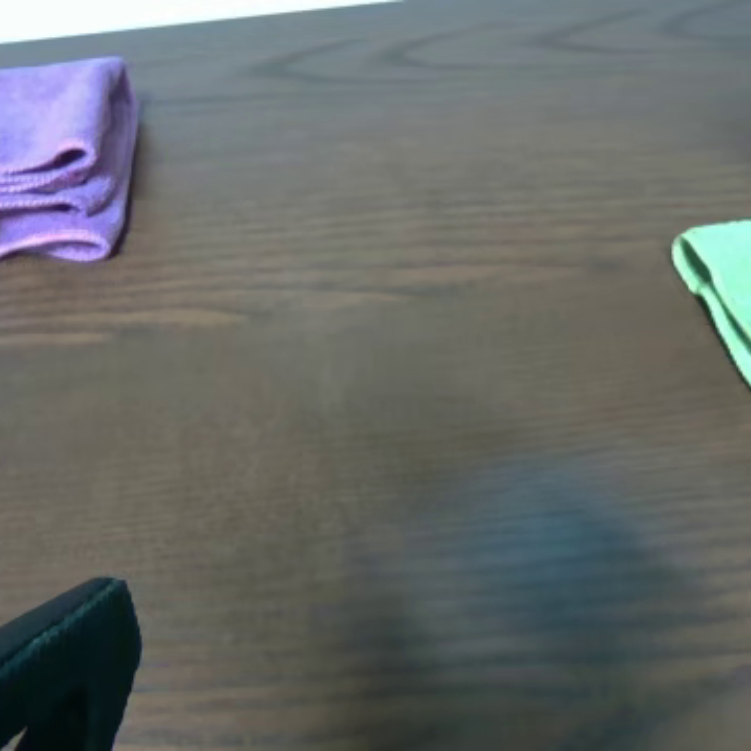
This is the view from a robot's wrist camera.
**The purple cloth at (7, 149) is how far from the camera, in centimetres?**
33.4cm

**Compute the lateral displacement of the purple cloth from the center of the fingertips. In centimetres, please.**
left 21.6cm

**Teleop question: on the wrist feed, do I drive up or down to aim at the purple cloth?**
up

